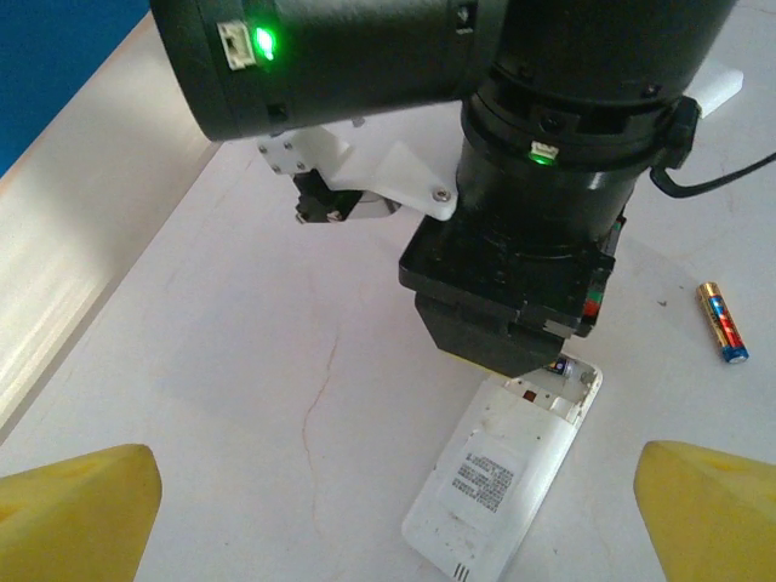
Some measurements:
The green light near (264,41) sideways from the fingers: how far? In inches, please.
left 0.9 in
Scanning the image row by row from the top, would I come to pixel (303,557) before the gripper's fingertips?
no
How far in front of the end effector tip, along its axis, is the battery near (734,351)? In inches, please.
4.9 in
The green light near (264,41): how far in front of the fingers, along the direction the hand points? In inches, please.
0.8 in
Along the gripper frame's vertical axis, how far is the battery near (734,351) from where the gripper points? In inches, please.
down 2.1 in
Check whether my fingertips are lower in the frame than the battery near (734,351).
yes
